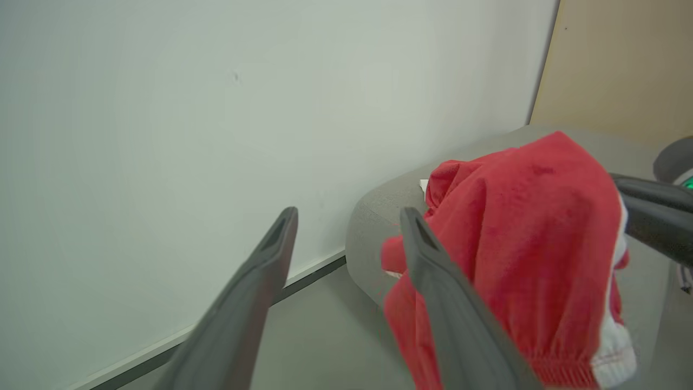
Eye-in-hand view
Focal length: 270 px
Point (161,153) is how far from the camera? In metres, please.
Looking through the camera, point (161,153) is about 0.455 metres away.
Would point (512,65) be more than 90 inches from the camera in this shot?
No.
